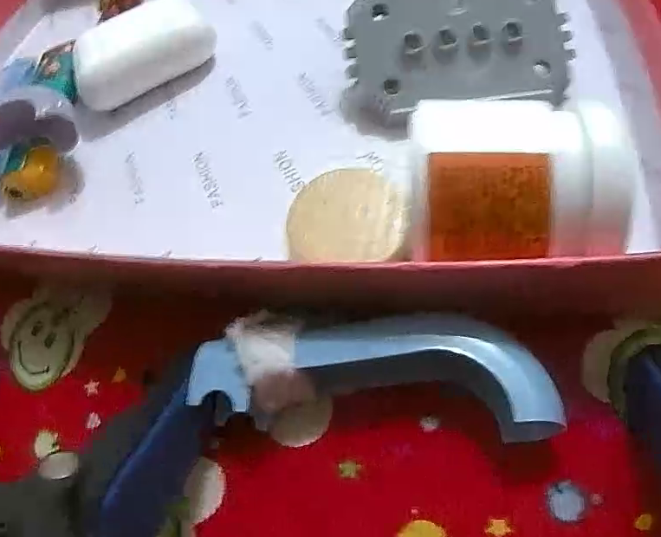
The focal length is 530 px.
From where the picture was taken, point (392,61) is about 14.4 cm away.
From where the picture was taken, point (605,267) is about 8.8 cm away.
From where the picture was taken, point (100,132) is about 17.3 cm away.
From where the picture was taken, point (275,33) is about 18.8 cm away.
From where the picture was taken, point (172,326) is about 12.9 cm away.
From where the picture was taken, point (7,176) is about 15.5 cm away.
